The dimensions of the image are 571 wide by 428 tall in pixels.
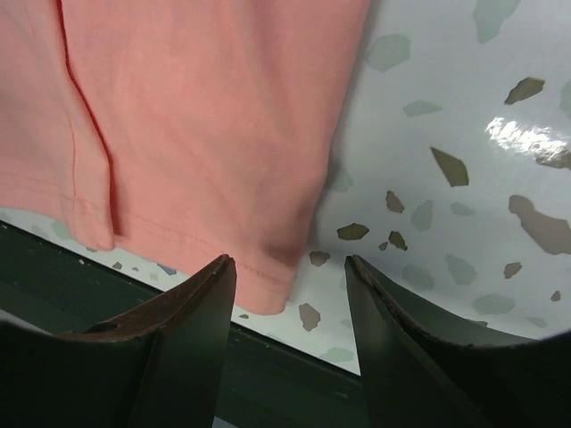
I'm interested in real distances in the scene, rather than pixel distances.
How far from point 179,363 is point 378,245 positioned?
0.10m

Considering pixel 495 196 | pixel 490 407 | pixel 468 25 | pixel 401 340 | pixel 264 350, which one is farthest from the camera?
pixel 264 350

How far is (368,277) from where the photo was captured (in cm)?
11.2

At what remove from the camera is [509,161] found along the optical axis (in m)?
0.12

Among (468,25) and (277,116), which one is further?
(277,116)

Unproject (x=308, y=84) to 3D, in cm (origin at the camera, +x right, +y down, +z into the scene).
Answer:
(0.5, -4.6, 11.9)

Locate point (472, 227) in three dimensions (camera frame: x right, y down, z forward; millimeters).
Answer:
(68, 3, 132)

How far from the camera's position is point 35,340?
0.04m

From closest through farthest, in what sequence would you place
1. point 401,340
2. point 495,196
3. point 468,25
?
point 401,340
point 468,25
point 495,196

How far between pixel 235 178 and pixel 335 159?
0.149 feet

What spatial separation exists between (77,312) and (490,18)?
30.6cm

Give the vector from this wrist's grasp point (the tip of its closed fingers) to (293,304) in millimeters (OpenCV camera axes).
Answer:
(2, 28, 39)

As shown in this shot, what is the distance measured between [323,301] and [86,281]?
17.1 centimetres

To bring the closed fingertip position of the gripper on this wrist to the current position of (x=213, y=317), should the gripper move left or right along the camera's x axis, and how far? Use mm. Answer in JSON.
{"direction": "left", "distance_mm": 23}

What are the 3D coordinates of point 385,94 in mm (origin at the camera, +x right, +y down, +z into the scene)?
(31, -42, 118)

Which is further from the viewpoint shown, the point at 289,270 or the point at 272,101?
the point at 289,270

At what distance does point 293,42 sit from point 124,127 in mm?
93

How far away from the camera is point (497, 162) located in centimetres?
11.7

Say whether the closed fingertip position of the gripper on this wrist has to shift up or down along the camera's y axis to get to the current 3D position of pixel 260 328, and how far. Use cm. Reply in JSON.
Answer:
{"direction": "down", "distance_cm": 4.7}

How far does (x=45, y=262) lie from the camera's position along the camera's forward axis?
0.25m

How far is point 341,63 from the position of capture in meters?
0.11

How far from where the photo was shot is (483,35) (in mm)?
100

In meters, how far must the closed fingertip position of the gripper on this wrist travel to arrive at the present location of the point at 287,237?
0.01

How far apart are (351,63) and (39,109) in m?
0.16

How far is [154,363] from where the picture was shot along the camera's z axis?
0.206 feet

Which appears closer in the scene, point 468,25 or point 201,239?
point 468,25

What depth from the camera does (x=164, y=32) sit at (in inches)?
5.18
